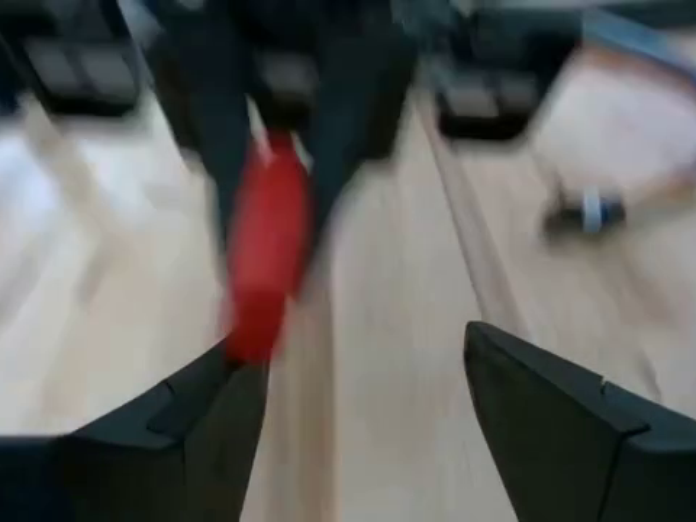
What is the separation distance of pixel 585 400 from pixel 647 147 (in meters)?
0.31

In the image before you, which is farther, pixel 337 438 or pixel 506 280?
pixel 506 280

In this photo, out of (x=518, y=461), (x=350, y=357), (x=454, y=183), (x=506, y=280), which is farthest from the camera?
(x=454, y=183)

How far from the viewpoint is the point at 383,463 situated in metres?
0.18

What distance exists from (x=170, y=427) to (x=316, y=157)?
8.6 centimetres

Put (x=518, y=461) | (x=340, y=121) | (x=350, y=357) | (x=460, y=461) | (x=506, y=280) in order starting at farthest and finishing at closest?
1. (x=506, y=280)
2. (x=350, y=357)
3. (x=460, y=461)
4. (x=340, y=121)
5. (x=518, y=461)

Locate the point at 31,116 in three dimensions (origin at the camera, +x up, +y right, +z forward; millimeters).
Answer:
(140, -307, 436)

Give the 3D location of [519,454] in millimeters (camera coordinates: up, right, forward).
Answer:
(-33, 30, 82)

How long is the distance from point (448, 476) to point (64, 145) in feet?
1.29

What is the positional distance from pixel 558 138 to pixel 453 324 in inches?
7.35

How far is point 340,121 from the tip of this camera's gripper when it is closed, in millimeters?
62

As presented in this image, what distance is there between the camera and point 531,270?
24.4cm

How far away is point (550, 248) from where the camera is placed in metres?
0.25

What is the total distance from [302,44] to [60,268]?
0.701 ft

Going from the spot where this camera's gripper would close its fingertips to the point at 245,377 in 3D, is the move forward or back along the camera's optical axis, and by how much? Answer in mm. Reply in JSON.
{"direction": "back", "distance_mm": 27}

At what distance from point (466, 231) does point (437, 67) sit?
5.17 inches

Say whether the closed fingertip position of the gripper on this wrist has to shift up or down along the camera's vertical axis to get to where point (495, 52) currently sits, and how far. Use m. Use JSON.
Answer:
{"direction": "up", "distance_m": 0.084}

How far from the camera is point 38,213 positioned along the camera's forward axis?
0.32 meters

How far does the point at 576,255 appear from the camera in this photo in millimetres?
249

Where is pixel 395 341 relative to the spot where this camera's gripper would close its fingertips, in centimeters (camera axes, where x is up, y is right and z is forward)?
(-1.8, 1.6, 10.7)

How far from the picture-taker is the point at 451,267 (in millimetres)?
250

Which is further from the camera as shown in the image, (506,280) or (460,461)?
(506,280)

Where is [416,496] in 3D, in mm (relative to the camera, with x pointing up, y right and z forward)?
(-84, 24, 167)

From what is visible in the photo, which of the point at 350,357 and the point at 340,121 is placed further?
the point at 350,357

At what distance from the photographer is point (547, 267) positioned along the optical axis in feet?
0.80

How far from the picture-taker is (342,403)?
0.20m

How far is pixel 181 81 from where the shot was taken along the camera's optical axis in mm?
134
